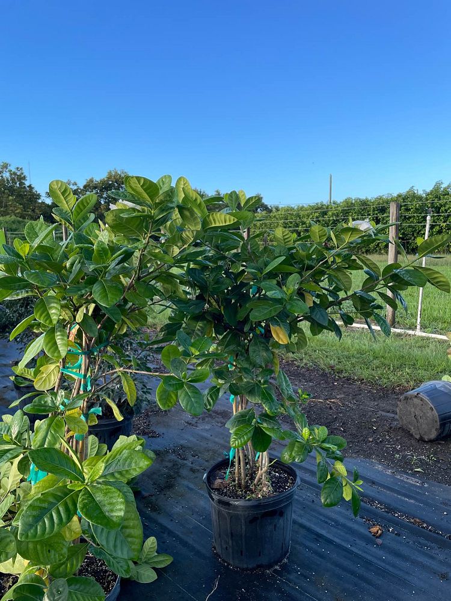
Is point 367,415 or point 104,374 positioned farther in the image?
point 367,415

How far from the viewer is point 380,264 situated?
9.34m

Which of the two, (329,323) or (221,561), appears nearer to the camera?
(329,323)

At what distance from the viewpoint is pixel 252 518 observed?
1.58m

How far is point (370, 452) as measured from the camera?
8.57 feet

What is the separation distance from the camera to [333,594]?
1.55m

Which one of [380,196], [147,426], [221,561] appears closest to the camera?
[221,561]

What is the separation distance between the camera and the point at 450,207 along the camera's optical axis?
41.2 ft

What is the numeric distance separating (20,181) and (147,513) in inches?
1044

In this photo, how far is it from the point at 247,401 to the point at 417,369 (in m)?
2.58

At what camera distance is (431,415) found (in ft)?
8.55

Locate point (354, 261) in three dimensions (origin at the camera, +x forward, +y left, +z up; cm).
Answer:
(125, -38, 11)

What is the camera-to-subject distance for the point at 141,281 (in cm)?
99

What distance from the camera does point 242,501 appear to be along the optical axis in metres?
1.55

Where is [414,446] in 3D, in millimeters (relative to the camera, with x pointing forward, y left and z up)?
(2670, -1182, -911)

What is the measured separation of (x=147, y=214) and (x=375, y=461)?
2.27 m

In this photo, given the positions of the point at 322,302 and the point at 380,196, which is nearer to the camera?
the point at 322,302

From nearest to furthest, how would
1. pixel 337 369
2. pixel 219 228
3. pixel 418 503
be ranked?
1. pixel 219 228
2. pixel 418 503
3. pixel 337 369

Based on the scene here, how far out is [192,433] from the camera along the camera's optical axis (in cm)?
293

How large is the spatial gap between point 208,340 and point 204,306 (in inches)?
15.0

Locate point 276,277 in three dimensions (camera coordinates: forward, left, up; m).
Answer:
(1.26, -0.15, 0.07)

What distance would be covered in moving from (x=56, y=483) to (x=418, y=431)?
8.34 ft

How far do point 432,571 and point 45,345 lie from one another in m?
1.72
